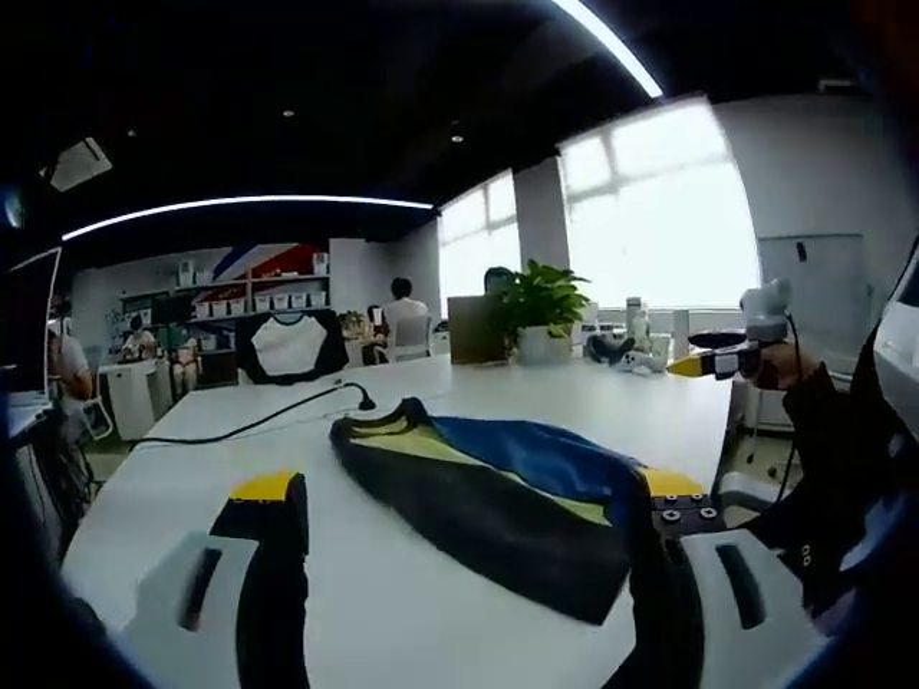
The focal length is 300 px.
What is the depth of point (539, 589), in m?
0.15
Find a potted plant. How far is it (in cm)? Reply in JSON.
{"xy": [540, 300], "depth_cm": 100.2}
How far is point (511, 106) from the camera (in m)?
2.08
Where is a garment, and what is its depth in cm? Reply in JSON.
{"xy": [534, 505], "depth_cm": 24.2}
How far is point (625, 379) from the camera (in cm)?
69.9
